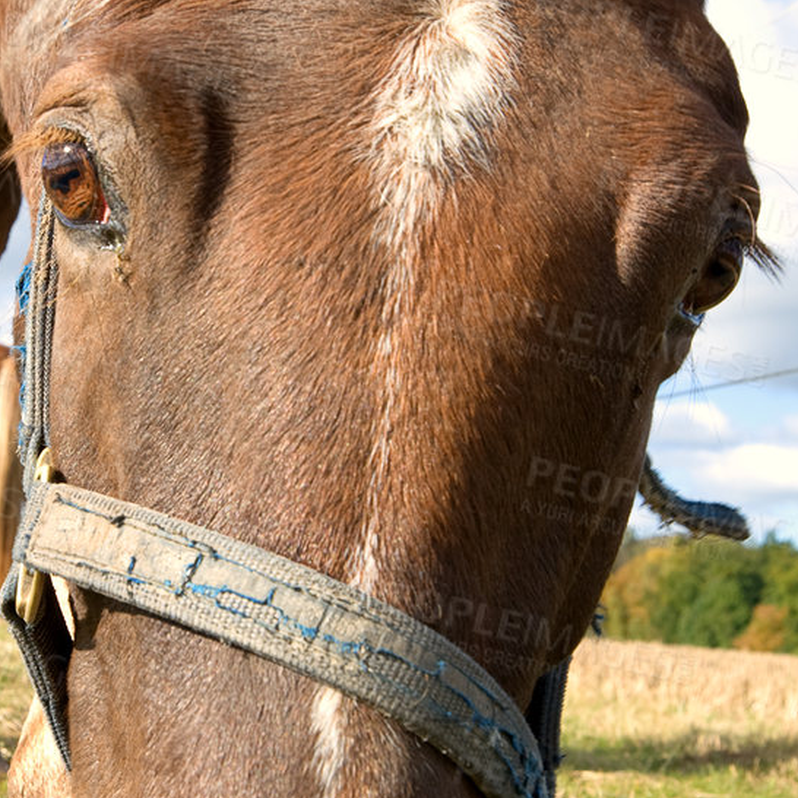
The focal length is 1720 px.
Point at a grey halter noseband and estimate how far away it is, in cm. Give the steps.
Pixel: (281, 611)
Edge pixels: (22, 469), (554, 757)
Size in pixels = √((554 - 22)² + (757 - 469)²) = 605 px
Real size ≈ 17.0 cm
Distance = focal length · real size / size in pixels = 1720 · 17.0 / 605 = 48.3 cm
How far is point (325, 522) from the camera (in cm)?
47.7
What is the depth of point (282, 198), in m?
0.500
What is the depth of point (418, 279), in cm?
48.9
